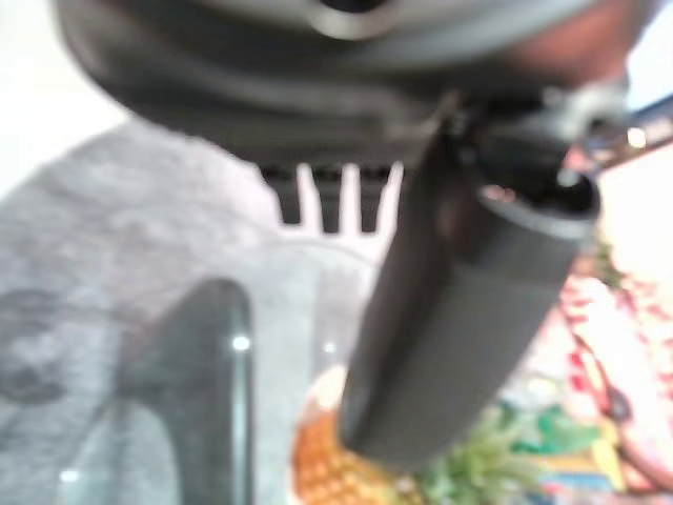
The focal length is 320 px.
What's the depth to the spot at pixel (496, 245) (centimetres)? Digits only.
5.5
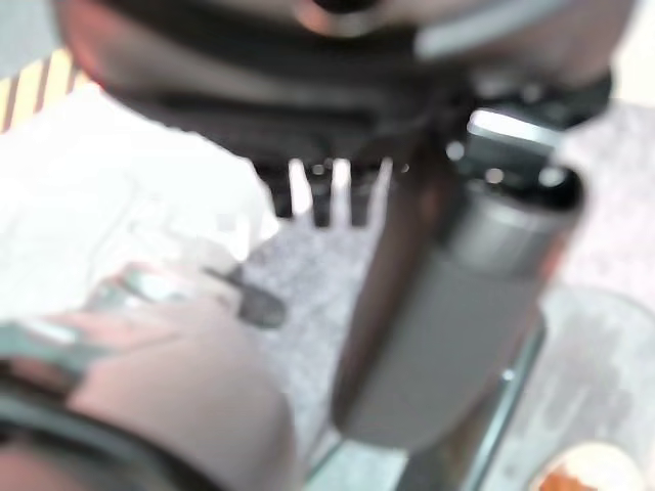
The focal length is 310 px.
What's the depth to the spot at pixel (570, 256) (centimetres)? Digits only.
76.8
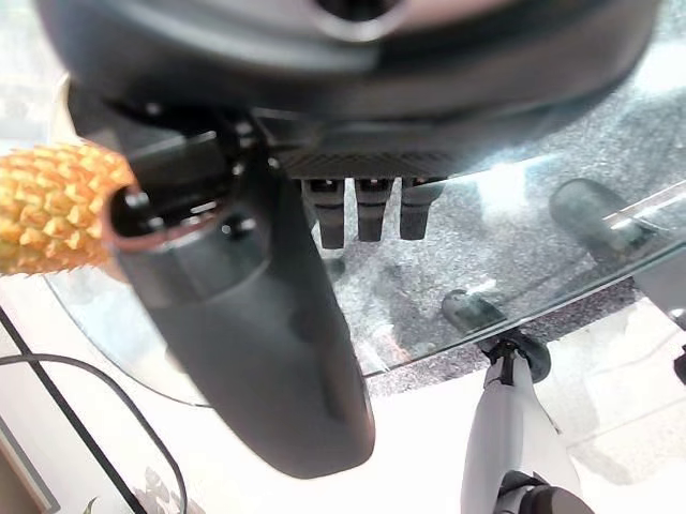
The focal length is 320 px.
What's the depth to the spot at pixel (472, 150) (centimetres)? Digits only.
6.3
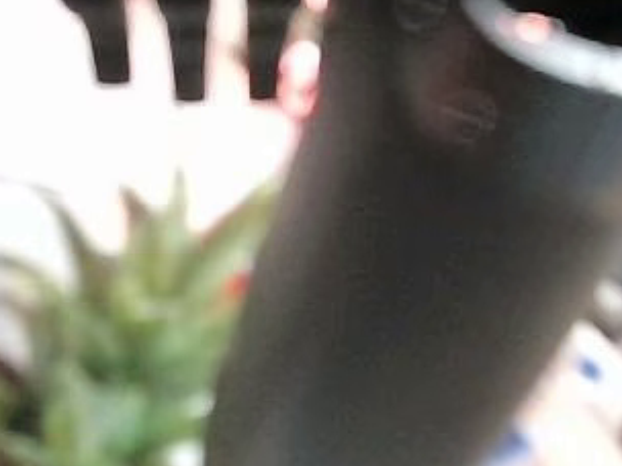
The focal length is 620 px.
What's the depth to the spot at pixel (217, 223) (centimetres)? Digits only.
13.0
